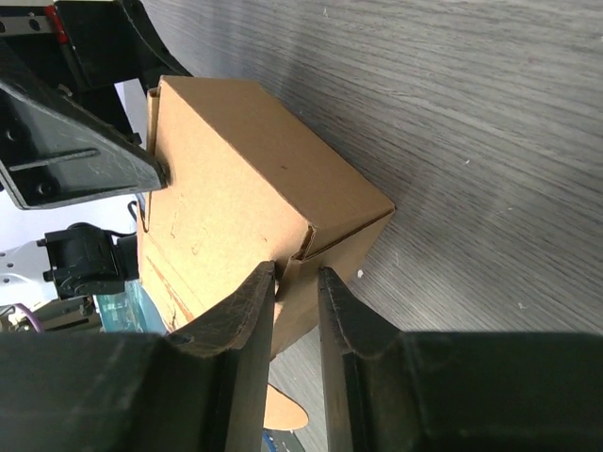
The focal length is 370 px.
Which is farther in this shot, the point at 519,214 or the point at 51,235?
the point at 51,235

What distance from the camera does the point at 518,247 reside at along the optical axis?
4.84 inches

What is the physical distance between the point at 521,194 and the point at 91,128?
7.33 inches

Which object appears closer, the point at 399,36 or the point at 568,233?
the point at 568,233

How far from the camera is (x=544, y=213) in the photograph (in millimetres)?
115

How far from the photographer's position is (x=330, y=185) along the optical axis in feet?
0.50

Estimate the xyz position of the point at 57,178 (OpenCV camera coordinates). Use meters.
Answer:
(-0.133, -0.026, 0.198)

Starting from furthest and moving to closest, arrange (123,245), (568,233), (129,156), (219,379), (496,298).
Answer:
(123,245)
(129,156)
(496,298)
(568,233)
(219,379)

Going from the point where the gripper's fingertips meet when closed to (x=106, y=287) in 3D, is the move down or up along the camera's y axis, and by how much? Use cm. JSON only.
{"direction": "down", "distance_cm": 6.2}

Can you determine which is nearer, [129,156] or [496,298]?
[496,298]

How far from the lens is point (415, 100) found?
145 mm

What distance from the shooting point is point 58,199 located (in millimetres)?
196

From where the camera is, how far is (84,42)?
226mm

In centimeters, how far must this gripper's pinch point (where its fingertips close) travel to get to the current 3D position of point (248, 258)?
2.3

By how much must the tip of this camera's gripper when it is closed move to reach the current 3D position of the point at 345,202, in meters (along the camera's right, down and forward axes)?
(0.020, -0.027, -0.002)

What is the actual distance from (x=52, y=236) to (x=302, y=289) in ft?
1.41

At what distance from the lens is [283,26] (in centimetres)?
20.8

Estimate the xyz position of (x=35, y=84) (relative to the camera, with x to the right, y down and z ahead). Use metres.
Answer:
(-0.127, -0.067, 0.173)

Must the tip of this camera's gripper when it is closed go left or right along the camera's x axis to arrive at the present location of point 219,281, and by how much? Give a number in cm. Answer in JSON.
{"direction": "left", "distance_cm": 3.8}

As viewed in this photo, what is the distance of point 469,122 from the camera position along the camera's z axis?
12.9 cm

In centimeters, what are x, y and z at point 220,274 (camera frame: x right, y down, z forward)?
(-4.0, 2.4, 17.8)

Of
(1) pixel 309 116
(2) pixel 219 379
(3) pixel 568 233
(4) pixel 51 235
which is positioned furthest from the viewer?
(4) pixel 51 235

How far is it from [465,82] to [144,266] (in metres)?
0.22

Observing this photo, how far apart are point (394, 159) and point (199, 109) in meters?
0.09

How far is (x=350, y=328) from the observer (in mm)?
81

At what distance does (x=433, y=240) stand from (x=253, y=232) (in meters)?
0.07

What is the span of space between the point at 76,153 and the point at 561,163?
0.20m
